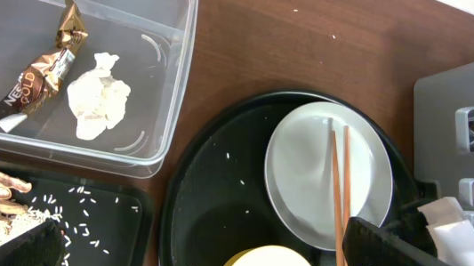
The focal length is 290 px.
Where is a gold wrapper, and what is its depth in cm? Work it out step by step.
Location: (40, 79)
Edges: (4, 131), (79, 13)
Apparent size = √((79 - 4)² + (131 - 13)²) = 140 px
Actual size ≈ 14.0 cm
Distance = focal length · actual size / apparent size = 290 · 14.0 / 140 = 29.0 cm
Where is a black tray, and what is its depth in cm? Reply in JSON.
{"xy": [220, 221], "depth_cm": 33.9}
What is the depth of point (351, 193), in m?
0.389
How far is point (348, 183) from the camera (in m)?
0.388
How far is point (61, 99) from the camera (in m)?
0.322
